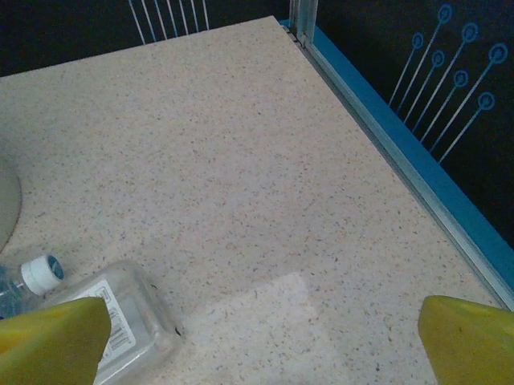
From the camera's perspective, is 'to the left of the white cap at pixel (42, 273)' a wrong description of where the white barcode label at pixel (122, 340) is?
Answer:
yes
If the robot finishes with the white cap at pixel (42, 273) and moves on to the white barcode label at pixel (122, 340), is its sideways motion in the image to the right or left?
Answer:
right
